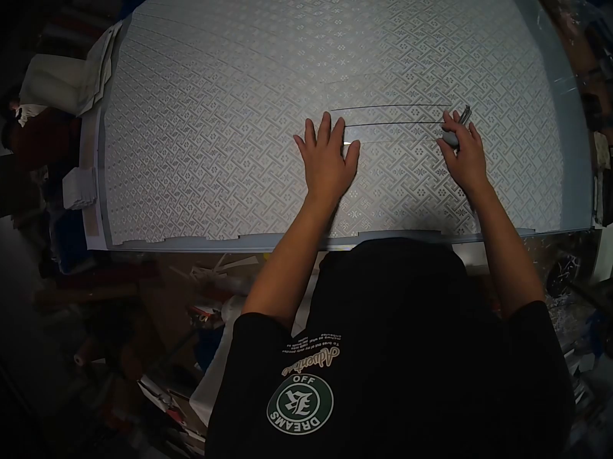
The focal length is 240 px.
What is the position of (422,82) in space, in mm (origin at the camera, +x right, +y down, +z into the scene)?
(241, -317, 387)

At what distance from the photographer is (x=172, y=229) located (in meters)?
0.62

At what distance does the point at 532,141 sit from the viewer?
0.33m

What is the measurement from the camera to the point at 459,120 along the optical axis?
36.5 cm

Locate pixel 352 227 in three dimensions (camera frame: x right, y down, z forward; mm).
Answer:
(96, -4, 489)

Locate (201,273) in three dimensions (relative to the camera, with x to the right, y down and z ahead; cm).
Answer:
(-87.7, 36.5, 179.2)

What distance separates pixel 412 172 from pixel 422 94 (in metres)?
0.18

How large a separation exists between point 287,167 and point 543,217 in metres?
0.65

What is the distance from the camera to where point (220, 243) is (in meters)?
0.59

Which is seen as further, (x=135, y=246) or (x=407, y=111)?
(x=135, y=246)

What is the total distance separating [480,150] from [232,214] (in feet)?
1.88

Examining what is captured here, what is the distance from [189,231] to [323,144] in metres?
0.43

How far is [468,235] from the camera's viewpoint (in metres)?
0.43

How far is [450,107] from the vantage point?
0.38 metres

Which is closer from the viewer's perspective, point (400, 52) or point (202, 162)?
point (400, 52)

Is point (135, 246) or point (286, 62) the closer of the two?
point (286, 62)

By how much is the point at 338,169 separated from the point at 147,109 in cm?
66.6

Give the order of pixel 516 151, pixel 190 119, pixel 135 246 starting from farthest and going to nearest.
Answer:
pixel 135 246
pixel 190 119
pixel 516 151

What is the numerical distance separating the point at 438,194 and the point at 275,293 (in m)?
0.37

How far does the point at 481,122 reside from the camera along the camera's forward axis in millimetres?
368

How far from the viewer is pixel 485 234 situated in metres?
0.35

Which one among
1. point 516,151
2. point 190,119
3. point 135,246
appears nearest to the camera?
point 516,151

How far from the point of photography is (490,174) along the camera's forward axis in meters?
0.39
